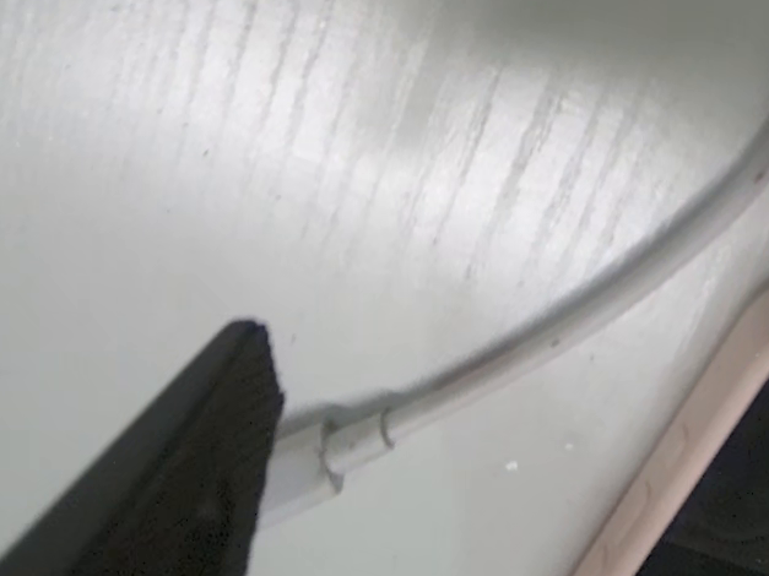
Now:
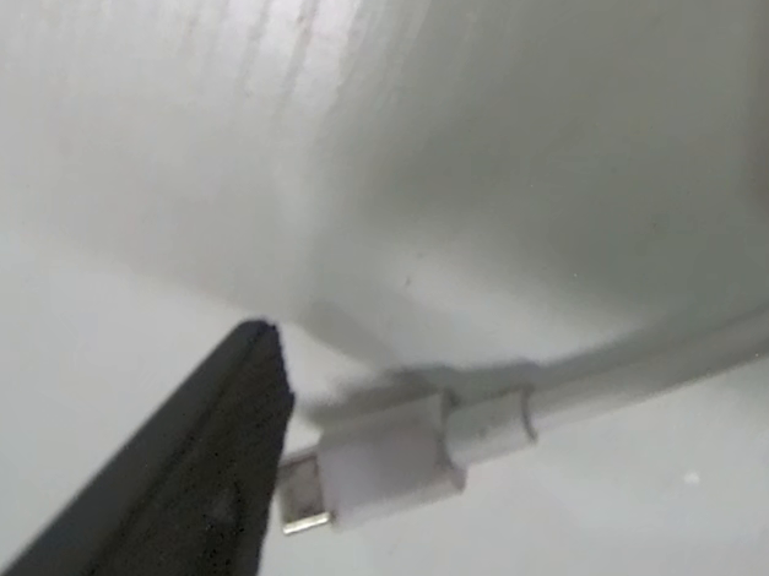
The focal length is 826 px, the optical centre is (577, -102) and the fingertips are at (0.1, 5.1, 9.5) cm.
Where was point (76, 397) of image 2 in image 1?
[37, 463]
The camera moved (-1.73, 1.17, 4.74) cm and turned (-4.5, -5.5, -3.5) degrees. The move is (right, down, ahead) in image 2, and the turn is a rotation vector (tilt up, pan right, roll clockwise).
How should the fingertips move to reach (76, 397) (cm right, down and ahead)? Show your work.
Match in image 1: (37, 463)
Lens distortion: small, but non-square pixels can throw off triangulation
Estimated depth ~ 11.0 cm
Right of the camera ~ -6.7 cm
Down from the camera ~ 6.2 cm
From the fingertips = (right, down, depth) - fingertips = (-6.7, 6.2, 11.0) - (0.1, 5.1, 9.5) = (-6.8, 1.1, 1.5) cm
Between the fingers? no
